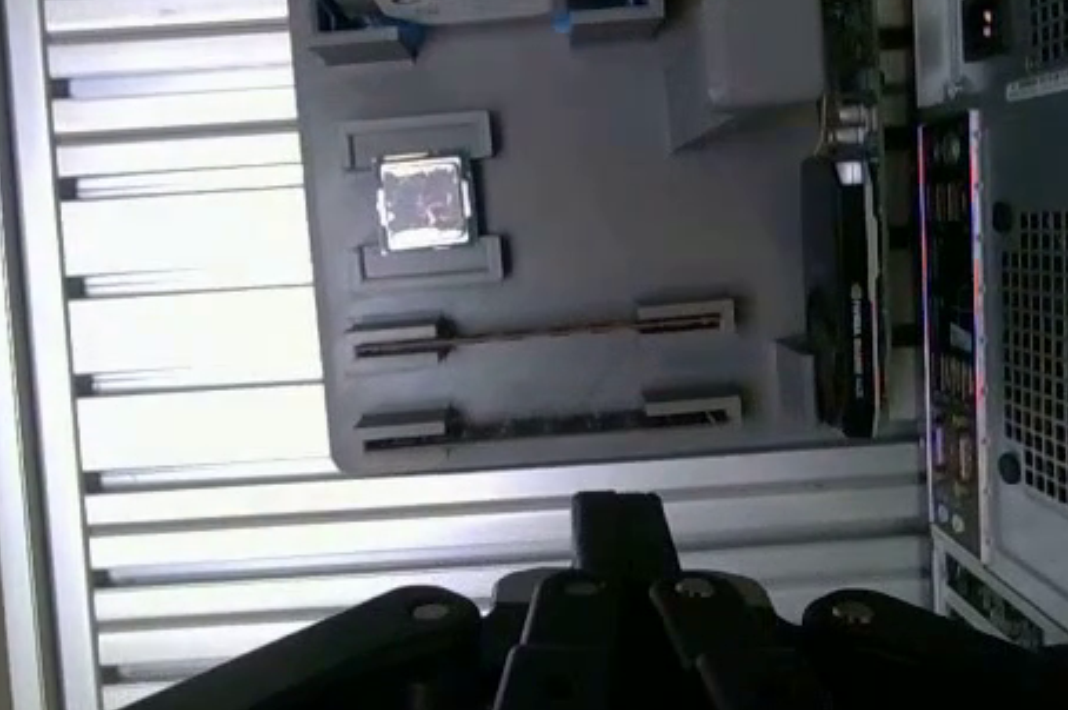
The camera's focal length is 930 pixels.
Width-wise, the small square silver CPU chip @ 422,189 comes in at 3.5cm.
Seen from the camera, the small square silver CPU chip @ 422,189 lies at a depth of 34.6cm.
